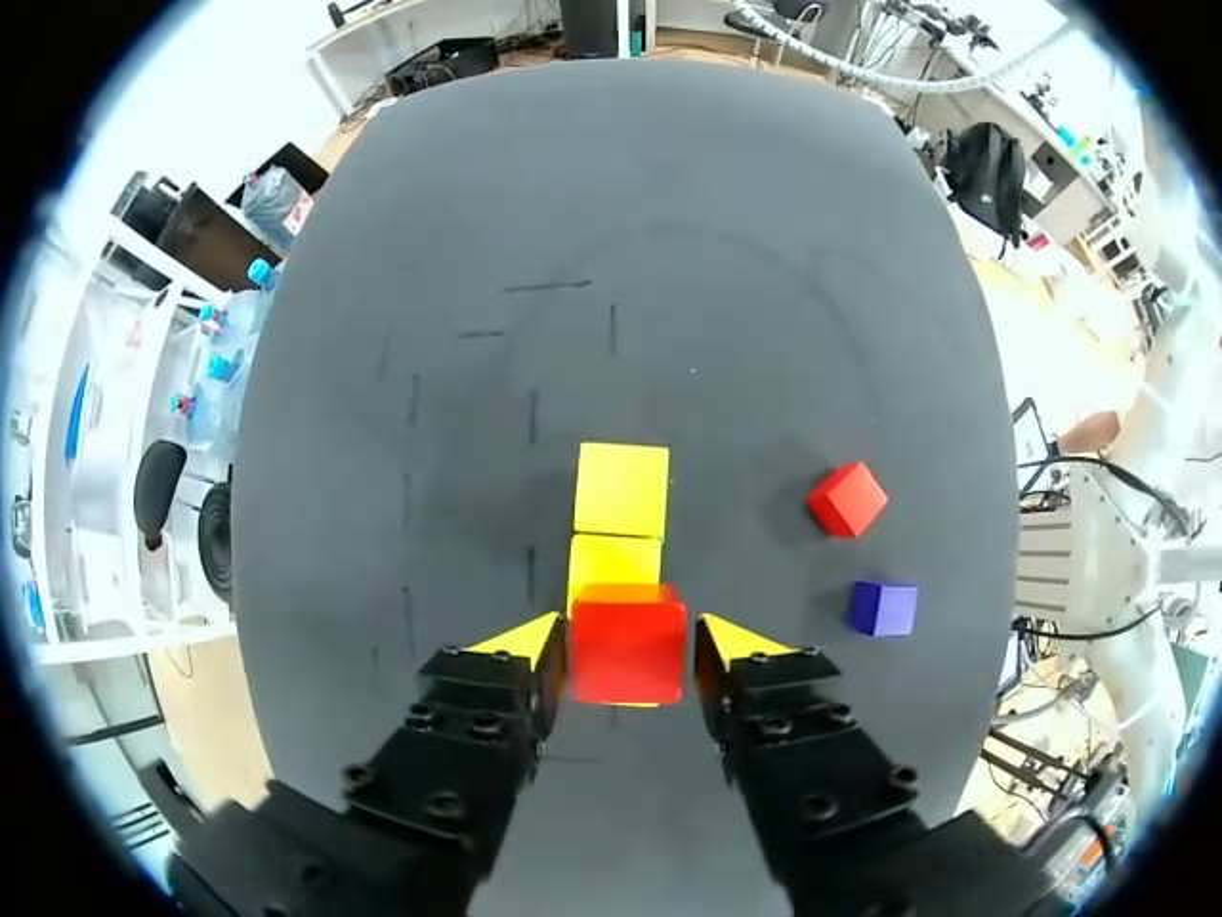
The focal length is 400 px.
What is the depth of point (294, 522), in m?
0.221
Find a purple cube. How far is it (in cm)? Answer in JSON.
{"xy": [884, 606], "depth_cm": 18.1}
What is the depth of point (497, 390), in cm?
23.2
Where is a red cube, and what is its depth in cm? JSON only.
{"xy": [625, 629], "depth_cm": 9.7}
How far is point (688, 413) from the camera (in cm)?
22.8
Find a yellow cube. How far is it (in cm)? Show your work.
Position in the image: (621, 478)
Endpoints: (618, 534), (624, 446)
Size in pixels = sqrt((624 - 618)**2 + (534 - 446)**2) = 88 px
Real size ~ 2.9 cm
Distance = focal length * real size / size in pixels = 400 * 2.9 / 88 = 13.2 cm
